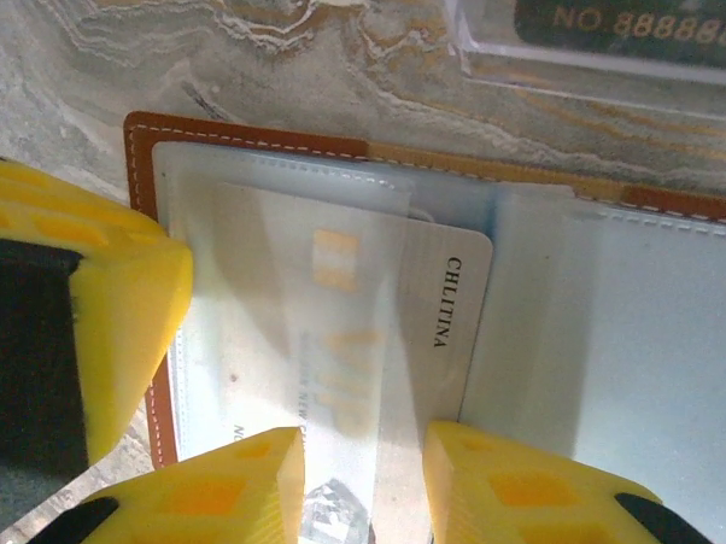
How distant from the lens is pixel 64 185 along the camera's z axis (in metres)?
0.10

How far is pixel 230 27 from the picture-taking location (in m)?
0.09

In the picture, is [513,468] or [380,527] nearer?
[513,468]

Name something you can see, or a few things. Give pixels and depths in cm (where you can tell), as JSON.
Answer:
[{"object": "pale silvery-white credit card", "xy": [446, 302], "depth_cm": 8.3}, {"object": "clear tray", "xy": [480, 53]}, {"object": "darker credit card", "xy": [613, 7]}]

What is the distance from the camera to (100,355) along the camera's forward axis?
0.226 ft

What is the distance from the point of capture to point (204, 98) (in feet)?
0.33

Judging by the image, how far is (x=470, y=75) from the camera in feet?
0.25

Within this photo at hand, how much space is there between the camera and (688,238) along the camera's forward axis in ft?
0.23

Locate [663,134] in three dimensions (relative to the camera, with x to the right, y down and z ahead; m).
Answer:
(0.044, -0.020, 0.069)

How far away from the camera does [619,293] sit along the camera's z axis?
7.2 cm

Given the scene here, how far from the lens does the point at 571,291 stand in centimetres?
7.4

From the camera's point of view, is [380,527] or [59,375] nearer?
[59,375]

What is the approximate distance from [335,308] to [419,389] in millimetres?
23

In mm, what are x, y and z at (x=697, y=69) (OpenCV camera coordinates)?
(45, -28, 63)

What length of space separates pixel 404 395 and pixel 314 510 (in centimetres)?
4.5

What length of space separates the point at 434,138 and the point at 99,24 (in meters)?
0.08

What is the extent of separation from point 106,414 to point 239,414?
0.04m

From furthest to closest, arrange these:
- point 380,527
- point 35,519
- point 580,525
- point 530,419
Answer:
point 35,519
point 380,527
point 530,419
point 580,525
